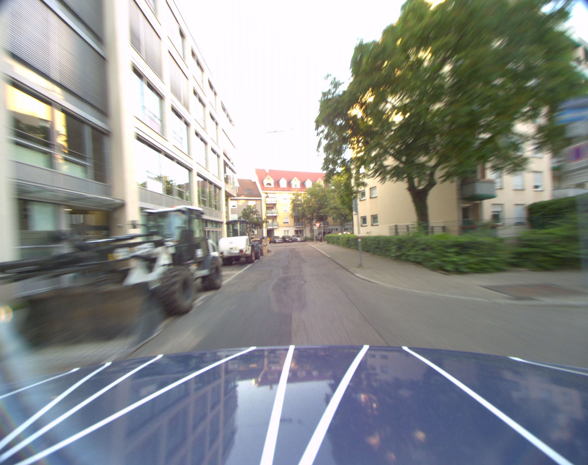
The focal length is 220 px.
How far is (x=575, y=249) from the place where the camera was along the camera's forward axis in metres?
6.79

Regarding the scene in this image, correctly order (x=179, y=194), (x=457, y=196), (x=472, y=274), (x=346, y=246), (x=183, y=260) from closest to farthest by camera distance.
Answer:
(x=183, y=260), (x=472, y=274), (x=457, y=196), (x=179, y=194), (x=346, y=246)

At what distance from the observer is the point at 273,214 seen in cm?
5024

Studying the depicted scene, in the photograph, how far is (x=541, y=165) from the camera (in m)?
18.9

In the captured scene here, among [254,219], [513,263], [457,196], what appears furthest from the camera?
[254,219]

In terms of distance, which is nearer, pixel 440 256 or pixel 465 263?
pixel 465 263

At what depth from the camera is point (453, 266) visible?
7.15m

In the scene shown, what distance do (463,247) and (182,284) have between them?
824cm

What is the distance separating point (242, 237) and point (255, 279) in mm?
4918

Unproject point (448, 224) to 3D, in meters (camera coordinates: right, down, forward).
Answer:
(10.73, -0.57, 15.40)

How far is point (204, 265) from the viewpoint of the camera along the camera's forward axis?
20.6 feet

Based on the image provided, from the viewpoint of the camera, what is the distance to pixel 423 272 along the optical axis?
7949mm

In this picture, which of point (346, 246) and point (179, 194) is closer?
point (179, 194)

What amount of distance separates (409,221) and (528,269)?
11.5m

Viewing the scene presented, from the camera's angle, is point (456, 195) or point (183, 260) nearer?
point (183, 260)

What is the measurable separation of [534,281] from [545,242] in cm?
174

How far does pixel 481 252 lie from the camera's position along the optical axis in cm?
697

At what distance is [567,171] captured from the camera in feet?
16.9

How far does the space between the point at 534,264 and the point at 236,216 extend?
45.7m

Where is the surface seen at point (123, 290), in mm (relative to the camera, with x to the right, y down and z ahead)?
(-3763, 1277, 4798)

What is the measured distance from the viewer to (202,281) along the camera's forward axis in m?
5.81

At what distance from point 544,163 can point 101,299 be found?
97.9 feet

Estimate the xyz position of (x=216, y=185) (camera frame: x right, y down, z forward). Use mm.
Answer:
(-7061, -4273, 20024)
